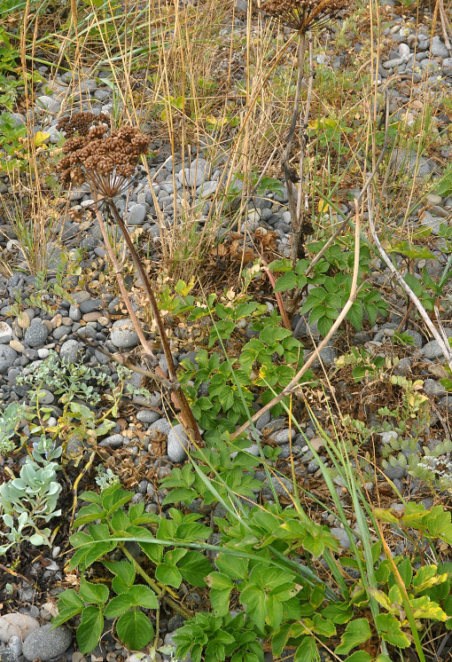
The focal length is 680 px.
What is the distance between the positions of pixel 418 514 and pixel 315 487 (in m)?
0.52

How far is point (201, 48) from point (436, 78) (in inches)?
49.1

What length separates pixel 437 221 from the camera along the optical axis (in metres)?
2.87

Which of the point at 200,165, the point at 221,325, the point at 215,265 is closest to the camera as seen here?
the point at 221,325

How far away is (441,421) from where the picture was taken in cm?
219

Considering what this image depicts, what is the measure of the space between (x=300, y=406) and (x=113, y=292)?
0.83 meters

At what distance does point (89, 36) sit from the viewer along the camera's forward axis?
11.5 ft

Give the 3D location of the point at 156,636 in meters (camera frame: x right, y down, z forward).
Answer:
(-0.17, 0.77, 1.69)

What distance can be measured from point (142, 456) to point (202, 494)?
14.4 inches

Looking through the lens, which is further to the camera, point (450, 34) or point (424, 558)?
point (450, 34)

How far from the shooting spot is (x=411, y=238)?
2.69 metres

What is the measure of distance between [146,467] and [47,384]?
1.42 ft

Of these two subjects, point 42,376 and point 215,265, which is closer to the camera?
point 42,376

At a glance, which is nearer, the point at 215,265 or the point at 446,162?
the point at 215,265

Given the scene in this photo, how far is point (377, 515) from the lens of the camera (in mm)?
1606

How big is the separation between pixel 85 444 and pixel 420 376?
1149 millimetres

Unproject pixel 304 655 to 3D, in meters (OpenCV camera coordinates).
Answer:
(0.18, 0.73, 1.52)

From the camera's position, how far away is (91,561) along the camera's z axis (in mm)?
1633

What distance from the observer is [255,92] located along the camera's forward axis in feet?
7.23

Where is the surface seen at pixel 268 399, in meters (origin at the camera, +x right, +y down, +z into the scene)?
(0.13, 0.22, 2.15)

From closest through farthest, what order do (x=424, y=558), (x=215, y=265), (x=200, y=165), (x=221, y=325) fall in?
(x=424, y=558), (x=221, y=325), (x=215, y=265), (x=200, y=165)

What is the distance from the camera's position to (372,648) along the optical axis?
1.58 m

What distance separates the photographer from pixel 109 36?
3.37 m
